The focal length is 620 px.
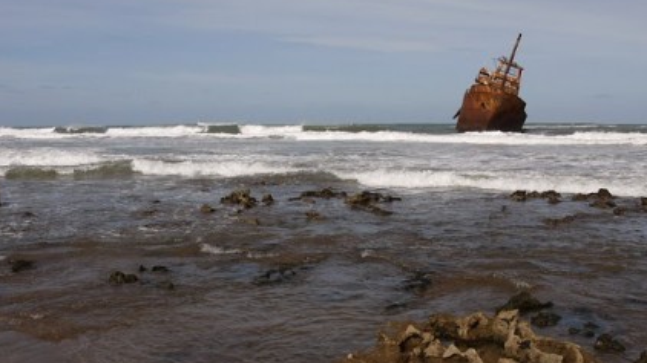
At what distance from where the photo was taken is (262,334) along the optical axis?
210 inches

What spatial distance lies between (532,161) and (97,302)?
18912 millimetres

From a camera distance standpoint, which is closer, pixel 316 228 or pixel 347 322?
pixel 347 322

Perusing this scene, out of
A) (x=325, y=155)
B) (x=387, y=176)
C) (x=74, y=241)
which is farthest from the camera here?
(x=325, y=155)

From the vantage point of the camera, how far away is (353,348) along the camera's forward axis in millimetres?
5030

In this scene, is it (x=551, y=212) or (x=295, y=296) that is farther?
(x=551, y=212)

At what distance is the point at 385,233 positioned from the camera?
33.4ft

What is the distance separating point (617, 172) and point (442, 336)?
16750mm

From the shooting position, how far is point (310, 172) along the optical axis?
19.9 m

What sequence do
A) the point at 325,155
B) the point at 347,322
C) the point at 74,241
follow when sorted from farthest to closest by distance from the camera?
the point at 325,155 > the point at 74,241 > the point at 347,322

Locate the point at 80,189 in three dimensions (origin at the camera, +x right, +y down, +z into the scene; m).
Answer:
(-6.52, 0.21, 16.52)

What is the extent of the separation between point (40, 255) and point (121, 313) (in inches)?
134

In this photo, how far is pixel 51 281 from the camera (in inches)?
290

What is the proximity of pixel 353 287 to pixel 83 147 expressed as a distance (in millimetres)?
30045

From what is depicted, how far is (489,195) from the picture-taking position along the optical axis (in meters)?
14.7

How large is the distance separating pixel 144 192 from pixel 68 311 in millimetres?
9943

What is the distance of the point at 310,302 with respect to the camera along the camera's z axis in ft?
20.7

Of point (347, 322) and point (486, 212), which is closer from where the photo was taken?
point (347, 322)

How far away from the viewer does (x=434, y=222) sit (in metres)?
11.2

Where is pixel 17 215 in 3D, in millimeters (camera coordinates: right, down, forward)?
(-6188, 684, 12422)

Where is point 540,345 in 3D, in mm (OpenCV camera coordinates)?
(1292, 977, 3802)

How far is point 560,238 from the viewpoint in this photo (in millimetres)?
9789

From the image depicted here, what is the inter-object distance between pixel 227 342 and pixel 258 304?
1.11 m
